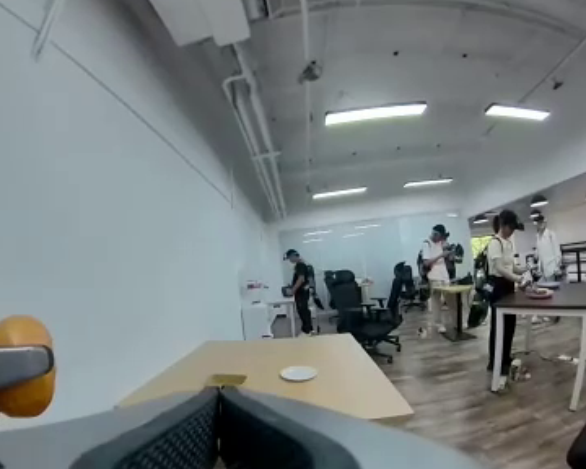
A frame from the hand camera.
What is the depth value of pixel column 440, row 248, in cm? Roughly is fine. Somewhere near 365 cm.
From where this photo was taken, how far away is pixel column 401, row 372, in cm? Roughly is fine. Roughly 231 cm.
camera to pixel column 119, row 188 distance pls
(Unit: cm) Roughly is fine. It's about 85 cm away.
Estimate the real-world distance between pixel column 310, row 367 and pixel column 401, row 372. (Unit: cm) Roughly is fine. It's about 184 cm.
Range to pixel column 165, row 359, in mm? That's 994 mm.
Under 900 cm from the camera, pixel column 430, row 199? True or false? True
